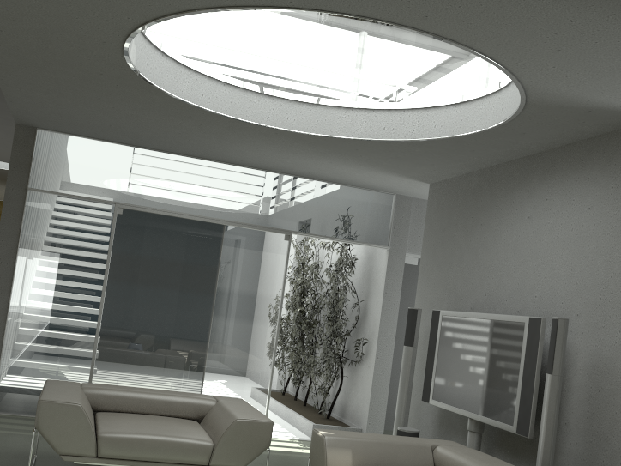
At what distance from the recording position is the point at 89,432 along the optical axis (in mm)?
4572

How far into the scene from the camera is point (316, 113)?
237 inches

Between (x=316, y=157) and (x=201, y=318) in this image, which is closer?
(x=316, y=157)

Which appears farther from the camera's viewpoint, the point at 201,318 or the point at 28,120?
the point at 201,318

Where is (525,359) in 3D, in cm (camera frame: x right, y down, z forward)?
(141, 83, 500)

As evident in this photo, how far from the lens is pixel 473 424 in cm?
555

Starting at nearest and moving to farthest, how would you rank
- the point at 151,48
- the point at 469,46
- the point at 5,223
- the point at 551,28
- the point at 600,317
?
the point at 551,28, the point at 469,46, the point at 600,317, the point at 151,48, the point at 5,223

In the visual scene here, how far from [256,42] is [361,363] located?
14.4ft

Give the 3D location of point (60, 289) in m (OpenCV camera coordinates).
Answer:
(-2.38, 0.54, 7.19)

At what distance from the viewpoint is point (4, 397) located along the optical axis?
6987 millimetres

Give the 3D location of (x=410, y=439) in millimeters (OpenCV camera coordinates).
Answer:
(643, 1330, 4854)

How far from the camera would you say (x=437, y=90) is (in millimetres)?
5434

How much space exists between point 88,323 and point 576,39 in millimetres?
5293

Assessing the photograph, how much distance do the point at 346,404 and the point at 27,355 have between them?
11.6 ft

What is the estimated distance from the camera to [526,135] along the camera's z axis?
5264 mm

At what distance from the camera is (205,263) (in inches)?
298

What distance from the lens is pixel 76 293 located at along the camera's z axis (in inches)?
285

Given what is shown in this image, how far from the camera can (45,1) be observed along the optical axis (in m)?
3.93

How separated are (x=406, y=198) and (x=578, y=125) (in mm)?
3468

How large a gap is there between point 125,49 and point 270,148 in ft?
7.96

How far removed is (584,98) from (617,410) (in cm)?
181

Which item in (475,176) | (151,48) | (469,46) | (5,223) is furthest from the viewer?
(5,223)

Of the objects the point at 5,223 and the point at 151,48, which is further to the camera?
the point at 5,223
